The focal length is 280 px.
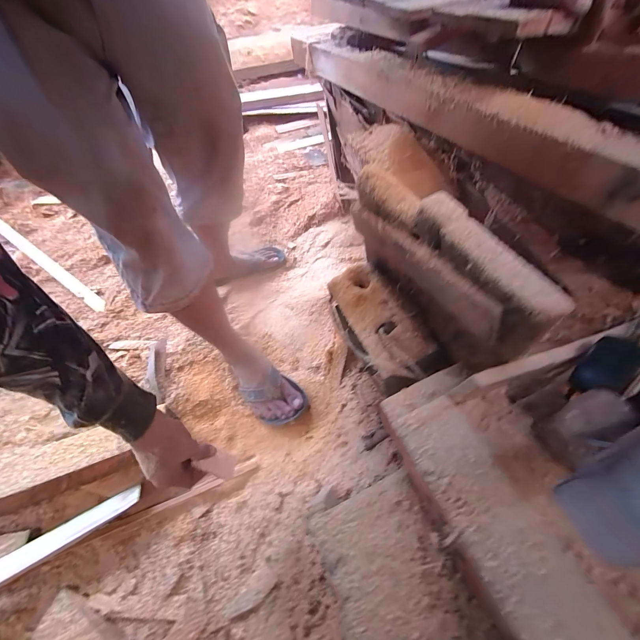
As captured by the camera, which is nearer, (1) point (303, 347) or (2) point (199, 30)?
(2) point (199, 30)

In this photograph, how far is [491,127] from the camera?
0.384m

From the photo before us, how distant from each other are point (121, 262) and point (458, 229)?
1.434 feet

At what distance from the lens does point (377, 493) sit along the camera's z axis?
28.5 cm

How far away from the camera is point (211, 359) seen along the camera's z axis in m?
0.691

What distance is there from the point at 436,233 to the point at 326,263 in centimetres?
67.0

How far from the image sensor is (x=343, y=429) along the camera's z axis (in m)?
0.513

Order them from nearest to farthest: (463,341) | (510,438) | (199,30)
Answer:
(510,438) < (463,341) < (199,30)

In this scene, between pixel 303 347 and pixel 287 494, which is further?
pixel 303 347

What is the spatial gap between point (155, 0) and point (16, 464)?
31.55 inches

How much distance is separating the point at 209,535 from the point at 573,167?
75.3 centimetres

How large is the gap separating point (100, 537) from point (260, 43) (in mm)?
2189

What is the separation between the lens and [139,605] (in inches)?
16.78

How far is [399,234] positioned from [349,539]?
31.1 cm

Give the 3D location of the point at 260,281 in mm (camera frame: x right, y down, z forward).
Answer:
(-195, -126, 913)

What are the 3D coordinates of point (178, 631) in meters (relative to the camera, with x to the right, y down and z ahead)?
(-0.207, 0.454, 0.406)

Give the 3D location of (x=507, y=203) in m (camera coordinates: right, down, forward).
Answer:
(0.316, -0.197, 0.467)

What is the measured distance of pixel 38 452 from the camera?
0.555 m

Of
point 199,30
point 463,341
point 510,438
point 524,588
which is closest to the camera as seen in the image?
point 524,588

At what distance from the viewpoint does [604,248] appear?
1.194ft

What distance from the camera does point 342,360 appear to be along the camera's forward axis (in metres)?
0.615

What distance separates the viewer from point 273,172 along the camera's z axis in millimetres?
1251

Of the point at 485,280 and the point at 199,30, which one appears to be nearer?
the point at 485,280
